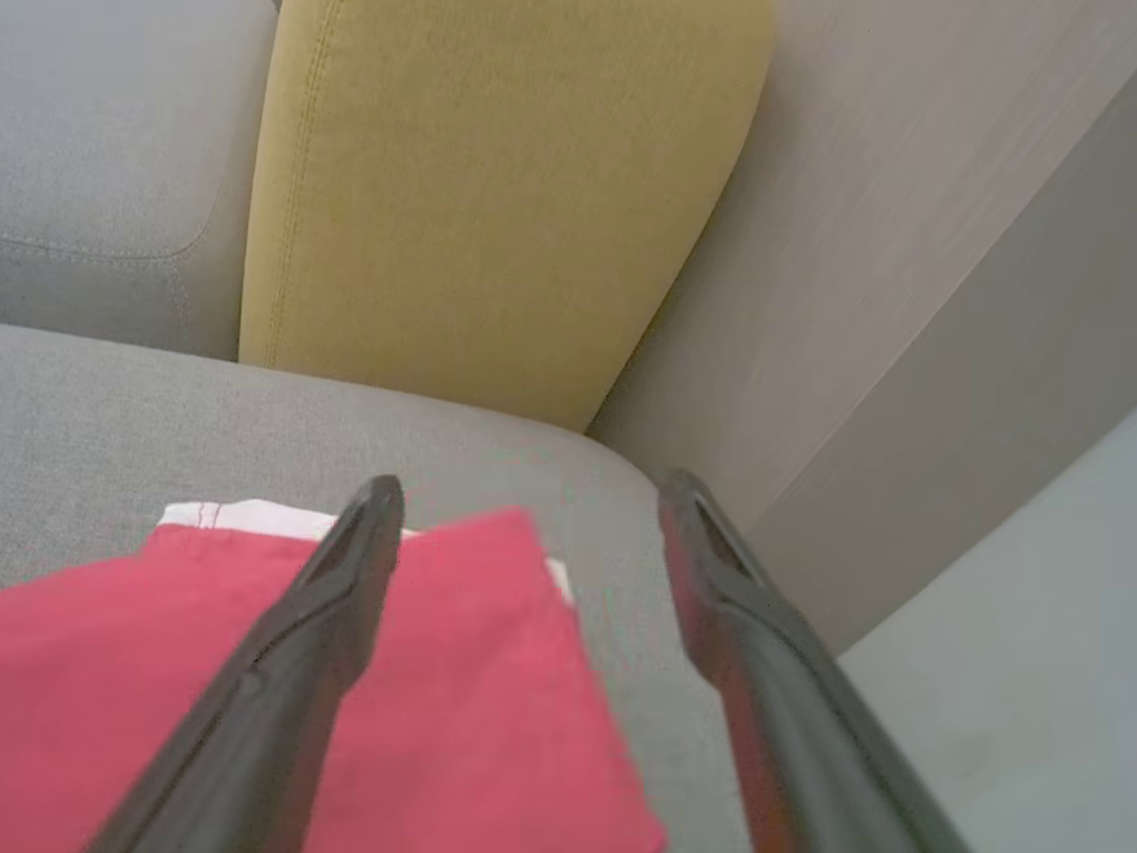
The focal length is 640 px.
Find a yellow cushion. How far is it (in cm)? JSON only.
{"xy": [516, 75], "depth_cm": 35.9}
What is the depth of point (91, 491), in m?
0.262
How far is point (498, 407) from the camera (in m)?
0.519
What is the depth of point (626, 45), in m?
0.363
